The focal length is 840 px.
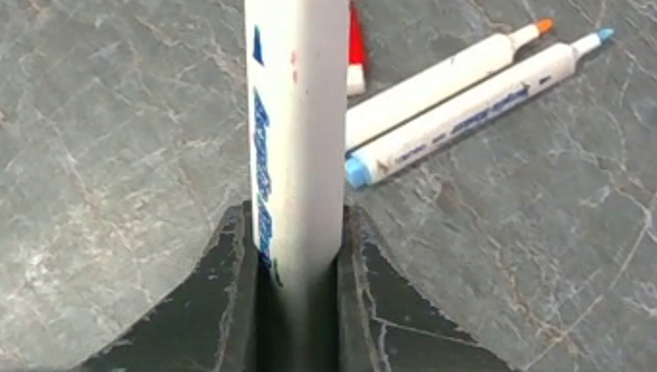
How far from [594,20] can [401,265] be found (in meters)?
0.119

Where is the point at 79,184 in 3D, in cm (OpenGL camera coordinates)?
(-9.0, 0.1, -29.9)

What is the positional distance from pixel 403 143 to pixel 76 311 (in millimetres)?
126

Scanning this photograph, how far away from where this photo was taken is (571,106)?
302 mm

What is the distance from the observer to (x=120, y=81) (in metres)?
0.309

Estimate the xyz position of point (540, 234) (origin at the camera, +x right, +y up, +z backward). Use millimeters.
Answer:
(73, -16, -290)

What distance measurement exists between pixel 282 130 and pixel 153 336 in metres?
0.030

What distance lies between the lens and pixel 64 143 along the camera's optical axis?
0.995 ft

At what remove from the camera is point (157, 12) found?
0.317 meters

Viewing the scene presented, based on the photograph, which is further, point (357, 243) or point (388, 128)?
point (388, 128)

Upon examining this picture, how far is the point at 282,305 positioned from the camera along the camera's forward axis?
0.120 meters

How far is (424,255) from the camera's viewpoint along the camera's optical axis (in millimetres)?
289

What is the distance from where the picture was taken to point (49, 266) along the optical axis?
0.291 meters

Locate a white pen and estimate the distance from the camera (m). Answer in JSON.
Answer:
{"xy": [299, 33], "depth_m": 0.095}

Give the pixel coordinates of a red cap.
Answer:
(357,64)

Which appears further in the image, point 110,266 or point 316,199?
point 110,266

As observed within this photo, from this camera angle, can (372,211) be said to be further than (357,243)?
Yes

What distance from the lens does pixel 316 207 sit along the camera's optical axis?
111 millimetres

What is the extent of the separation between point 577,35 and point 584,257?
8.4 cm
